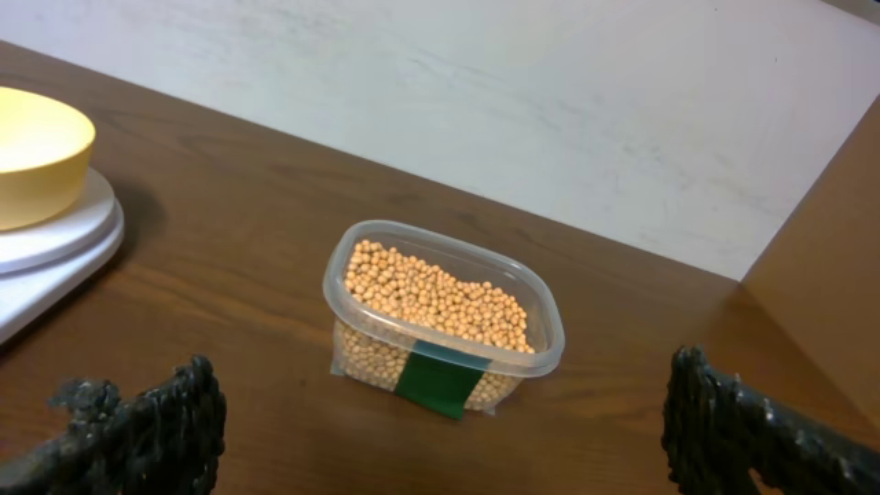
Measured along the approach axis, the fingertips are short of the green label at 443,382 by 0.145 meters.
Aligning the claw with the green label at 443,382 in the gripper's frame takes 0.004 meters to the right and 0.122 meters down.
